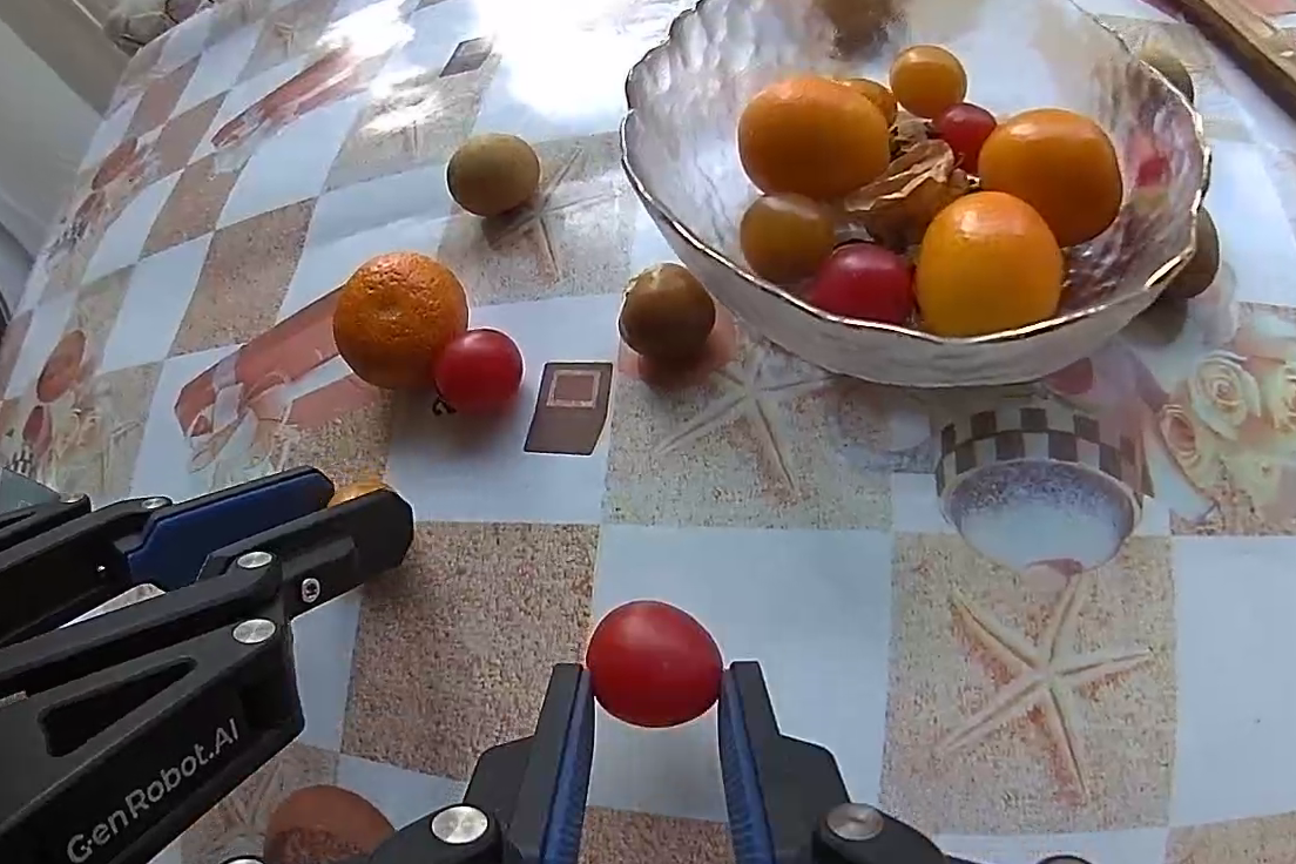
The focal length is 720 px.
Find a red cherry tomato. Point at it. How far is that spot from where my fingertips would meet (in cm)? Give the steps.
Where the fingertips would meet: at (657, 704), depth: about 12.9 cm
Red cherry tomato: at (655, 662), depth: about 12.0 cm
Forward = object depth - fingertip depth = 12.0 - 12.9 = -0.9 cm
Right of the fingertips: about 0.0 cm
Down from the fingertips: about -1.0 cm
Distance = sqrt(forward^2 + right^2 + down^2) = sqrt((-0.9)^2 + 0.0^2 + (-1.0)^2) = 1.3 cm
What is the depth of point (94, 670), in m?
0.09
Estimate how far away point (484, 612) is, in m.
0.17
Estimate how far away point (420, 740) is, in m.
0.16
